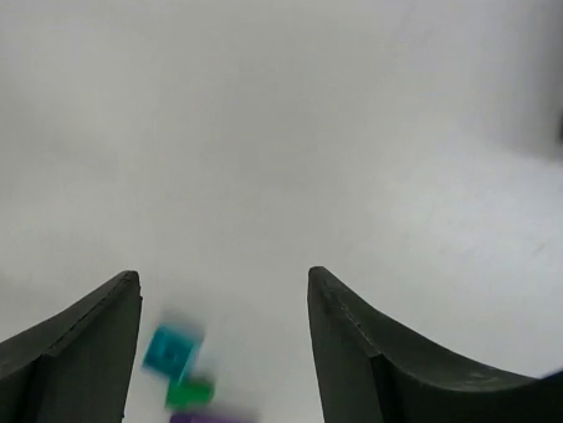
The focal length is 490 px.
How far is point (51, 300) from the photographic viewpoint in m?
0.376

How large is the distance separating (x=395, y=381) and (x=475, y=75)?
13.07 inches

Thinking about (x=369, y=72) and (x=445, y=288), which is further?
(x=369, y=72)

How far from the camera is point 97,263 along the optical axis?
0.375 m

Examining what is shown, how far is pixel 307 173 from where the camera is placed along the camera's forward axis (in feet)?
1.189

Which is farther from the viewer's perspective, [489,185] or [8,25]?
[8,25]

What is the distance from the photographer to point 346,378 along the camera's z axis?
0.097 metres

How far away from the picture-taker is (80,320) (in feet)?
0.323

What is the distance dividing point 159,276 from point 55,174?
123 millimetres

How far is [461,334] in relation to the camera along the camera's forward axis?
1.108 feet

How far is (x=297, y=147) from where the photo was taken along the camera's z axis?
365 mm

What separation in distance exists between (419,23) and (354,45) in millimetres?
48

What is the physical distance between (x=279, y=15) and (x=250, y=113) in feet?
0.261

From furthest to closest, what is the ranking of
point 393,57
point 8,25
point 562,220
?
point 8,25 → point 393,57 → point 562,220

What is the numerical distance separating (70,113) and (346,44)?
0.744 ft

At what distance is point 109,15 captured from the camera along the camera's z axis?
0.397 metres

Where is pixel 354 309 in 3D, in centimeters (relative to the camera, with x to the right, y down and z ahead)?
(1.6, 2.1, 10.8)

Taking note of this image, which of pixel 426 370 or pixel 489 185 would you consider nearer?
pixel 426 370

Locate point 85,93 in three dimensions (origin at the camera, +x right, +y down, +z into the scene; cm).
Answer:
(-16.2, -9.7, 39.2)

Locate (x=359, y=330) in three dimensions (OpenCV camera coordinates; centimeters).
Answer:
(1.5, 2.3, 9.6)

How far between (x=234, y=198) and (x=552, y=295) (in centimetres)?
22.4

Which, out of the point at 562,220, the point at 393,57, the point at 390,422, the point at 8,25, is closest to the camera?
the point at 390,422

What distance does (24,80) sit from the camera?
0.401 m
